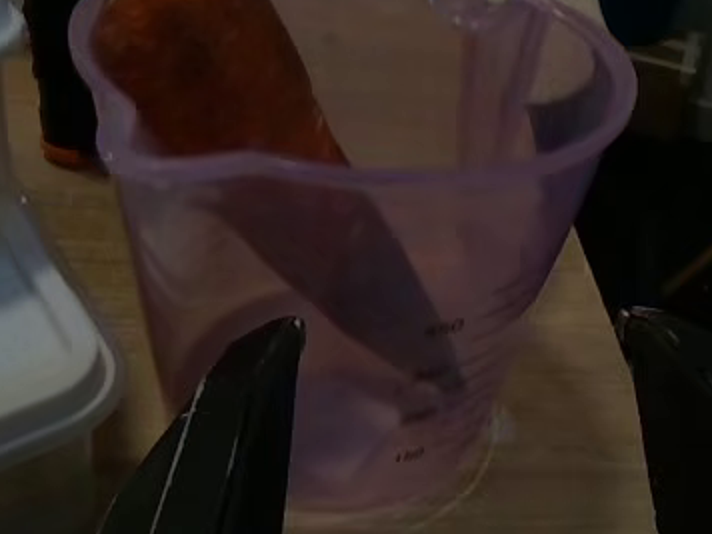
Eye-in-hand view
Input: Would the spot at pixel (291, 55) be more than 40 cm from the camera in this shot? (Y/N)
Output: N
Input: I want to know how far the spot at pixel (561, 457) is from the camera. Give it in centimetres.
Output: Approx. 22.9 cm
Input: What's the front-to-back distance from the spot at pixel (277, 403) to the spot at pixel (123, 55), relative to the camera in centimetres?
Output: Approx. 6.1 cm
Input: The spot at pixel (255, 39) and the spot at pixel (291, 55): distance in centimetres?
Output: Approx. 1.2 cm
